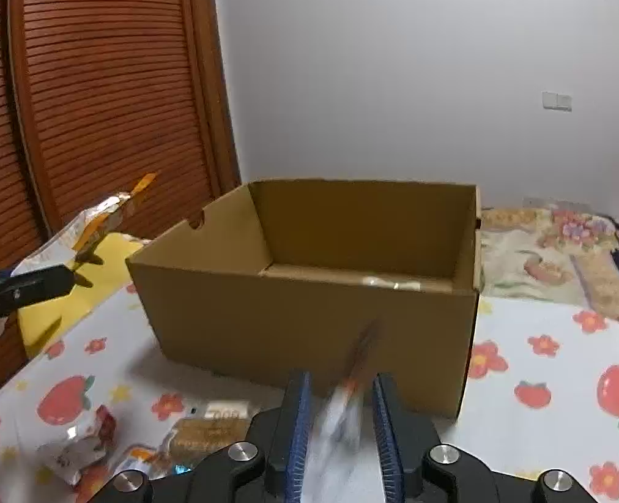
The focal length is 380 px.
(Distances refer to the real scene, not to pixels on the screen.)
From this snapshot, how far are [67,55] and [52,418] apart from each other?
0.902m

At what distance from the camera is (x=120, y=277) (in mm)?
757

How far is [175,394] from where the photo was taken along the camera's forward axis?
1.086 ft

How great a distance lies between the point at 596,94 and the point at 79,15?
227.2 cm

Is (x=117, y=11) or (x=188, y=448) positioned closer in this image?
(x=188, y=448)

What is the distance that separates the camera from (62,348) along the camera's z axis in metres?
0.417

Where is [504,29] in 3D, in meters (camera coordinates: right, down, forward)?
(0.984, -1.198, 1.530)

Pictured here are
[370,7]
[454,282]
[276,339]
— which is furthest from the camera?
[370,7]

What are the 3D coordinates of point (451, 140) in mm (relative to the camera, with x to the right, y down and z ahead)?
(774, -631, 1931)

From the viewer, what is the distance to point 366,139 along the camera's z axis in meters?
2.119

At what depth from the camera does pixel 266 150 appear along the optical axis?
239.7 centimetres

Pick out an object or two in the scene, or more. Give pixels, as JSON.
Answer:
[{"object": "thin packet", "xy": [337, 429]}]

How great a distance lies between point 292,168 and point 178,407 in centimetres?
217.8

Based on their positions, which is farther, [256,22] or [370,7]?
[256,22]

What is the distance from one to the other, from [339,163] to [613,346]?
2071 millimetres

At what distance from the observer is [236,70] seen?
7.241ft

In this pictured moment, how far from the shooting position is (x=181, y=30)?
3.698 ft

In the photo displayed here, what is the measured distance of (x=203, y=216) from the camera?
0.434 meters
